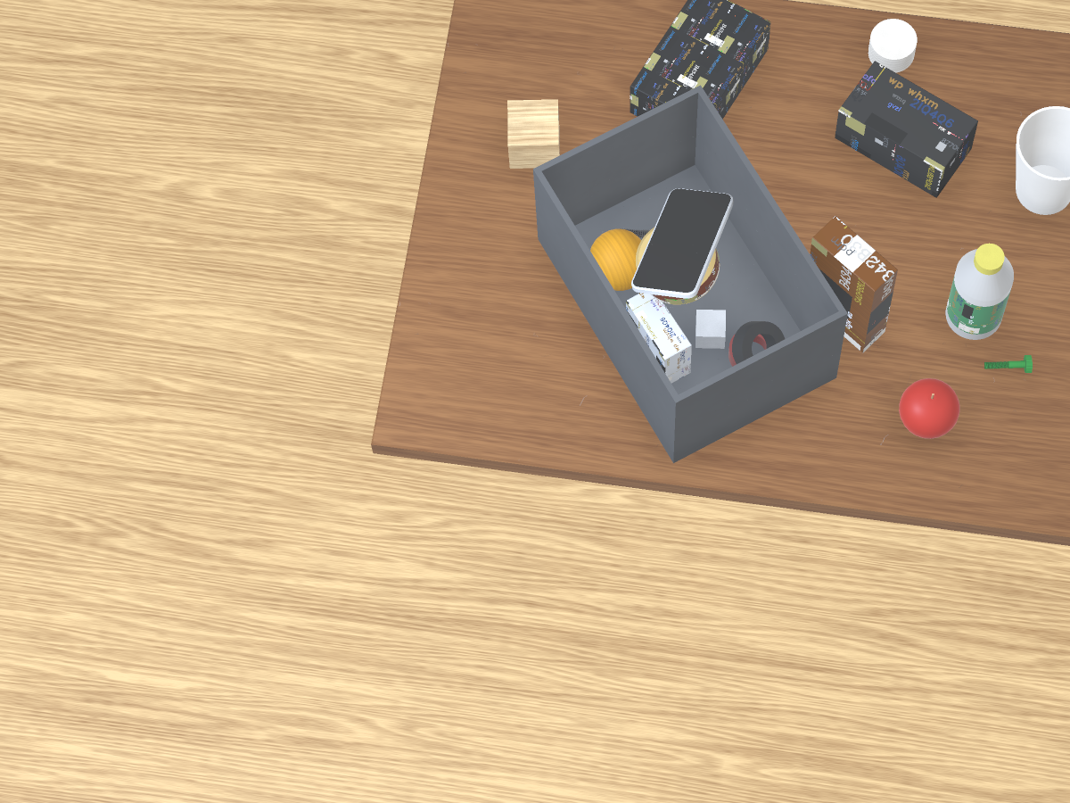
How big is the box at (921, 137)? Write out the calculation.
Real span ≈ 14.1 cm
Edge pixels: (849, 95), (961, 161)
Span in pixels = √((961 - 849)² + (161 - 95)²) = 130 px
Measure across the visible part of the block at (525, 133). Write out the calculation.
Real span ≈ 5.5 cm
Edge pixels: (507, 134), (558, 133)
Span in pixels = √((558 - 507)² + (134 - 133)²) = 51 px
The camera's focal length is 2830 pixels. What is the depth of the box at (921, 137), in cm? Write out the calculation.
Depth = focal length · real span / span in pixels = 2830 · 14.1 / 130 = 306.9 cm
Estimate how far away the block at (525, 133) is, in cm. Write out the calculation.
Depth = focal length · real span / span in pixels = 2830 · 5.5 / 51 = 305.2 cm
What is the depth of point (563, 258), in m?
3.008
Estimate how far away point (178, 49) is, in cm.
427.2
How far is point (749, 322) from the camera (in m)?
2.985
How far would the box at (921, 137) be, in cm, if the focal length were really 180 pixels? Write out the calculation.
Depth = focal length · real span / span in pixels = 180 · 14.1 / 130 = 19.5 cm
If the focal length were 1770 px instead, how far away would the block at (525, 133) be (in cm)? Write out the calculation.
Depth = focal length · real span / span in pixels = 1770 · 5.5 / 51 = 190.9 cm
